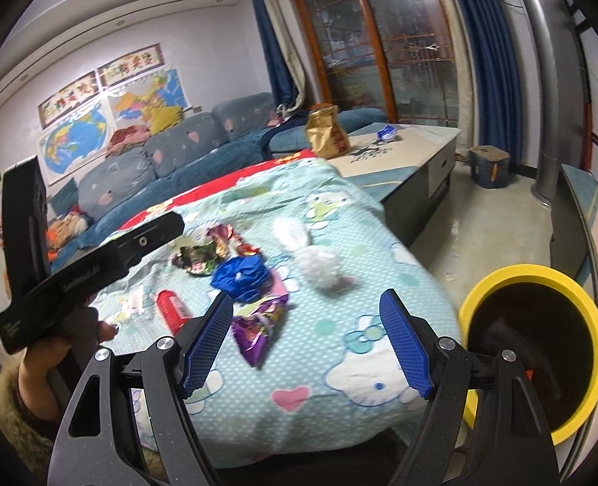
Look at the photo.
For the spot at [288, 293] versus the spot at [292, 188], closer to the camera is the spot at [288, 293].
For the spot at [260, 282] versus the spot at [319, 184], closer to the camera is the spot at [260, 282].
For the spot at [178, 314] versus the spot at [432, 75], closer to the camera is the spot at [178, 314].
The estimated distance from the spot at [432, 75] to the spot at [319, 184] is 86in.
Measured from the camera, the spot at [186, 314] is 10in away.
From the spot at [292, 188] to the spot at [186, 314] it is 12in.
